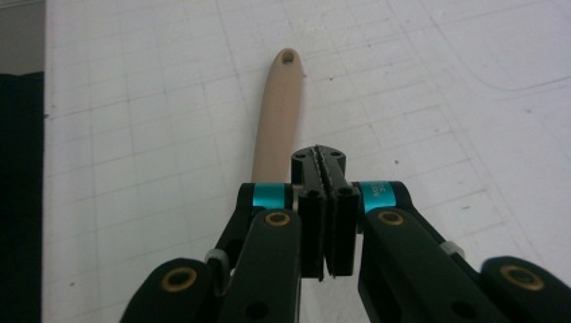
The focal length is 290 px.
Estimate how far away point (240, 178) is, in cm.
16.7
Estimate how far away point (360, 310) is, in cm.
14.2
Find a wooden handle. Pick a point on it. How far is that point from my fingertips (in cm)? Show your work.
Where the fingertips would meet: at (308, 178), depth ≈ 11.2 cm
Wooden handle: at (282, 90), depth ≈ 17.8 cm
Ahead = object depth - fingertip depth = 17.8 - 11.2 = 6.6 cm
Right of the fingertips ≈ -1.1 cm
Down from the fingertips ≈ -4.9 cm
Distance = √(ahead² + right² + down²) = √(6.6² + (-1.1)² + (-4.9)²) = 8.3 cm
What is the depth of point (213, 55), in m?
0.200
